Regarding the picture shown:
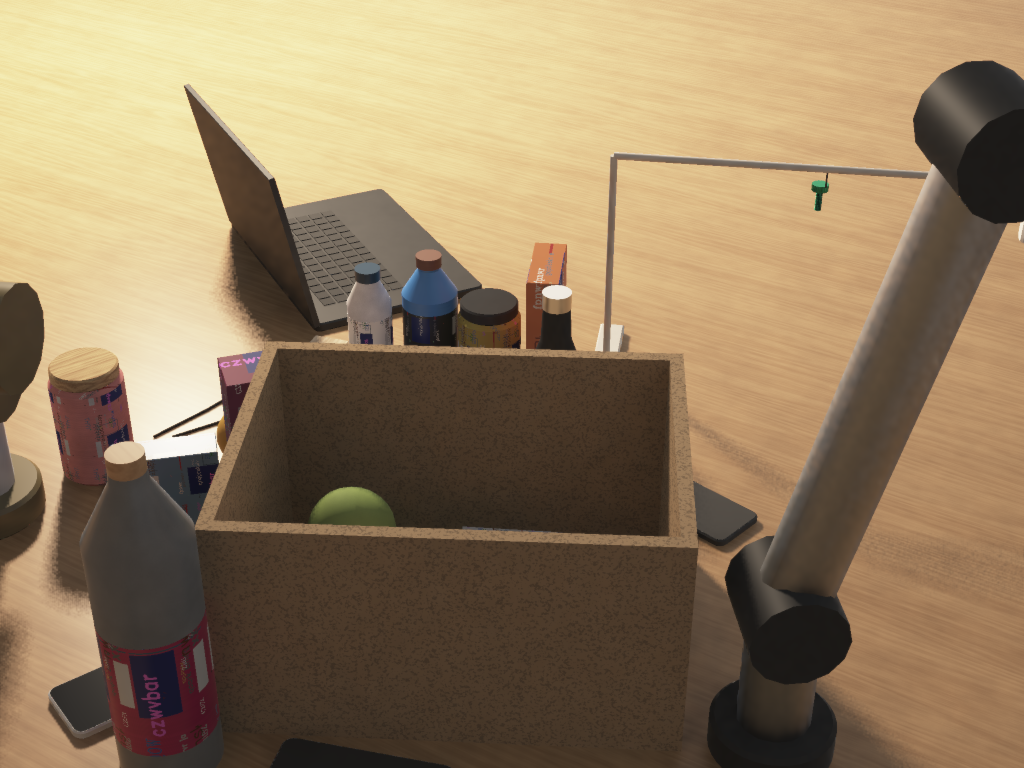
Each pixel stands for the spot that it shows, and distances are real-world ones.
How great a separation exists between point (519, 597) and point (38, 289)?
3.468 ft

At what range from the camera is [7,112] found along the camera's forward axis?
2555 mm

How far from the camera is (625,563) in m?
1.205

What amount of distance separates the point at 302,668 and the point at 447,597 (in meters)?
0.149

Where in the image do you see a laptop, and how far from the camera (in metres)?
(316, 231), 2.144 metres

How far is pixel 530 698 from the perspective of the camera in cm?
128.6

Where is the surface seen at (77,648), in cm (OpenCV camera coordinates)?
(-40.5, 24.6, 141.9)

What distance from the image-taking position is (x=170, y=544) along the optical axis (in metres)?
1.160

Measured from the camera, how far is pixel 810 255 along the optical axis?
2.110 meters

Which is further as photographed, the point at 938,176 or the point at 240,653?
the point at 240,653

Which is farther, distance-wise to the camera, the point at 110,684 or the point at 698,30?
the point at 698,30

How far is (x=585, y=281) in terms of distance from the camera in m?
2.043

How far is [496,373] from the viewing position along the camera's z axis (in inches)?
57.32

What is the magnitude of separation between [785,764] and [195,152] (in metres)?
1.528

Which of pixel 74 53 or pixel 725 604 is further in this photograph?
pixel 74 53

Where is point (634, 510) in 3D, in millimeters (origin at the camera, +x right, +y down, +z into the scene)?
(123, 127, 1532)

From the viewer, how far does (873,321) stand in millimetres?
1094

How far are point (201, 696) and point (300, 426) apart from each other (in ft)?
1.109
